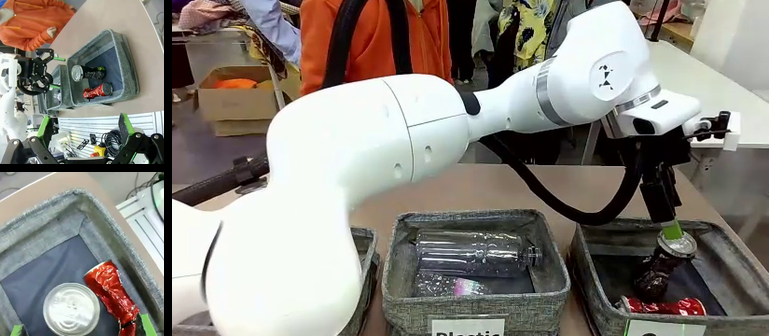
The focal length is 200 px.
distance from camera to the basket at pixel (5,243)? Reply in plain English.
Along the camera's viewing axis, the basket at pixel (5,243) is 27.9 centimeters out.

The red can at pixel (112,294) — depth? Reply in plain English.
The red can at pixel (112,294) sits 27.0 centimeters from the camera.

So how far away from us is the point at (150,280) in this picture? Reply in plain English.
The camera's distance to the point at (150,280) comes out to 24.4 centimeters.

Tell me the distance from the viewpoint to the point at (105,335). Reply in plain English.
The camera's distance to the point at (105,335) comes out to 29.4 centimeters.

